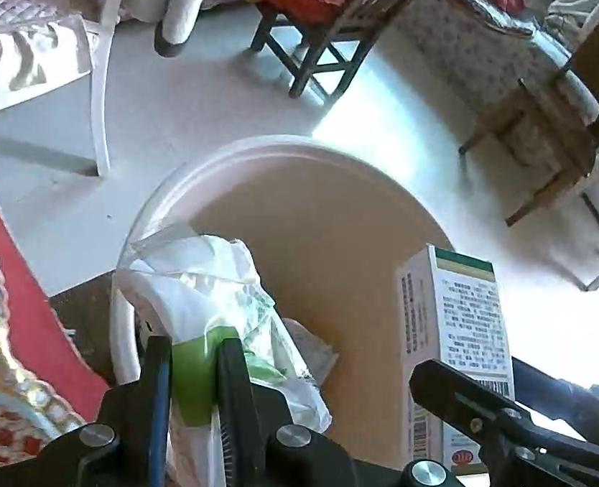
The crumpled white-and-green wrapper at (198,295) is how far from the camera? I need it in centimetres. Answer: From where the picture was taken, the crumpled white-and-green wrapper at (198,295) is about 11.1 centimetres away.
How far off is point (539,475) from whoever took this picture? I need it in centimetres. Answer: The range from the camera to point (539,475) is 9.8 centimetres.
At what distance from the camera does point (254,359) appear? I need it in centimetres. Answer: Relative to the camera, point (254,359) sits at a depth of 12.6 centimetres.
